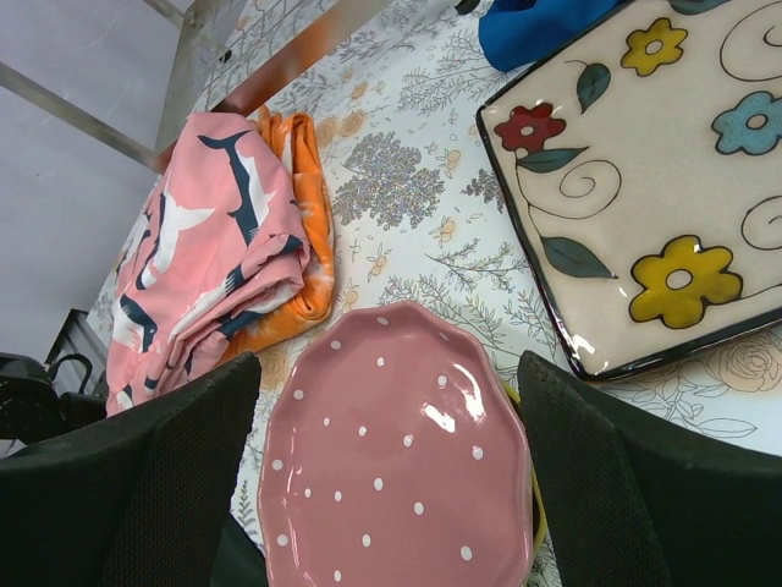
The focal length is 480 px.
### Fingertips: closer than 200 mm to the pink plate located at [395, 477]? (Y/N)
Y.

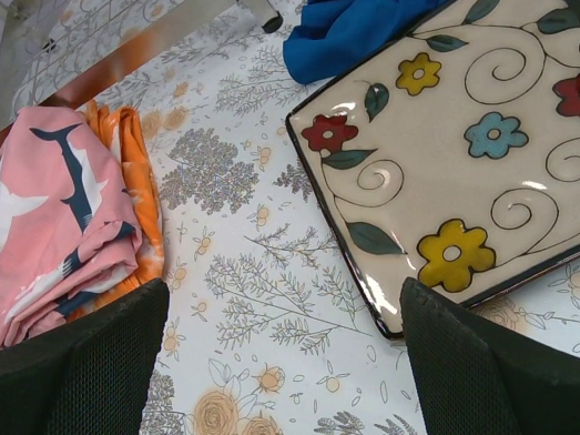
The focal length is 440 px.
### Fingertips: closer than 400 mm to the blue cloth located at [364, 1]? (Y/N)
Y.

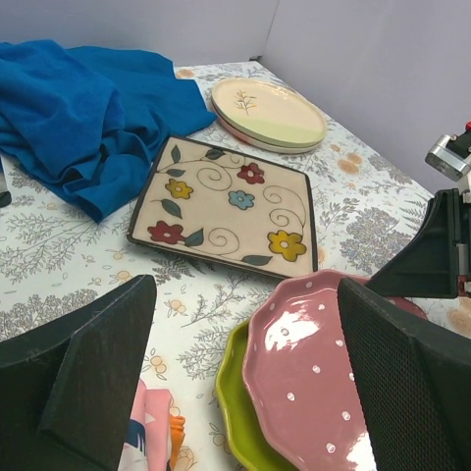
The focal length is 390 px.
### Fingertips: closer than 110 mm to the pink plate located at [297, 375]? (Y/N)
N.

